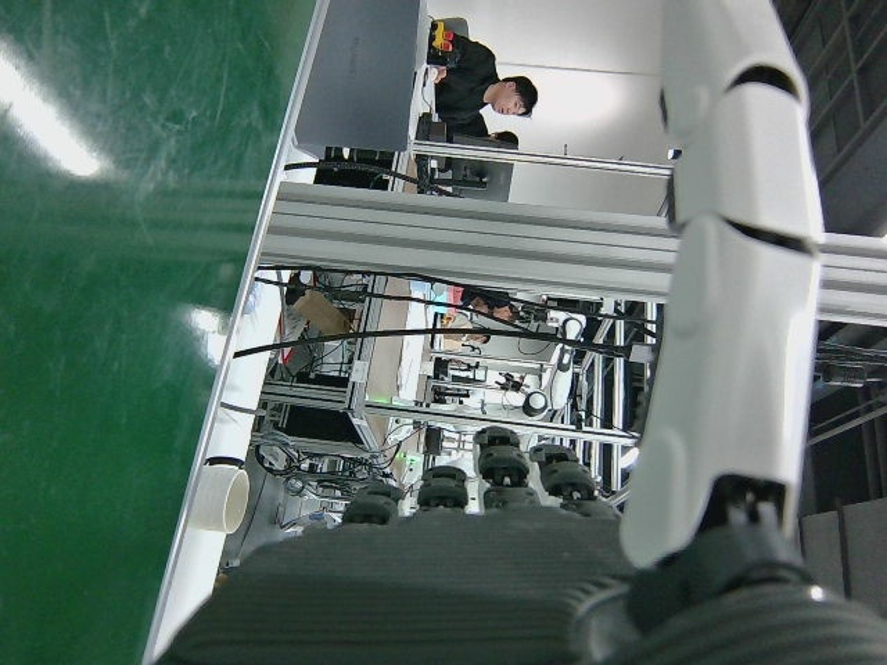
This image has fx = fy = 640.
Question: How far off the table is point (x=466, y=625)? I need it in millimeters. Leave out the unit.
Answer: 121

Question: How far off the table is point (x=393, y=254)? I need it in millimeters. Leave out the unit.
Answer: 51

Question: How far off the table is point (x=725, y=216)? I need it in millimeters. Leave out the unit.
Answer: 147

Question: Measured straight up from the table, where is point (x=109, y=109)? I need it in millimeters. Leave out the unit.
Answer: 0

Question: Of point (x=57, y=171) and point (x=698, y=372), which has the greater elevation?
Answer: point (x=698, y=372)

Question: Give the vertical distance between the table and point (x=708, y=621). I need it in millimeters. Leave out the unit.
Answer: 143

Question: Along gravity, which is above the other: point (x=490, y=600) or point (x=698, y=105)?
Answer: point (x=698, y=105)

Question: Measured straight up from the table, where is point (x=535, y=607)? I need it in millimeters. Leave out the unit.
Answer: 129

